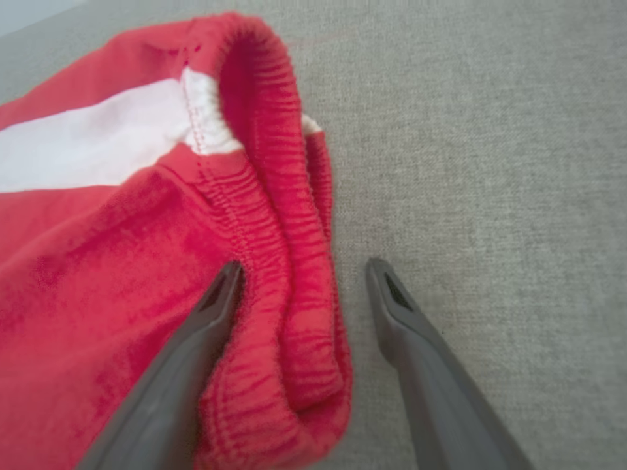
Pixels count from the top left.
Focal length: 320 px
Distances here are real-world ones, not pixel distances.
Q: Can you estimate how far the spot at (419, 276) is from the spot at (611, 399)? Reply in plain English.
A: Best guess: 50 millimetres.
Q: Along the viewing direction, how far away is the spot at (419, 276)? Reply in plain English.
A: About 86 millimetres from the camera.
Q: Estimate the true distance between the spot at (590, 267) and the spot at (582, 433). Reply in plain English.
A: Around 39 millimetres.
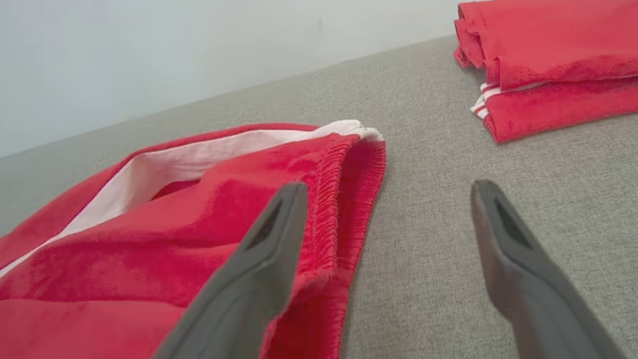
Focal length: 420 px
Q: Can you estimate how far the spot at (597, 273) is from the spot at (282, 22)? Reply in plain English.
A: Best guess: 496 millimetres.
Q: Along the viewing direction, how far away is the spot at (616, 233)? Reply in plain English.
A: About 162 millimetres from the camera.
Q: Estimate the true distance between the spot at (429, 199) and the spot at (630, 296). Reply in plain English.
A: Around 102 millimetres.
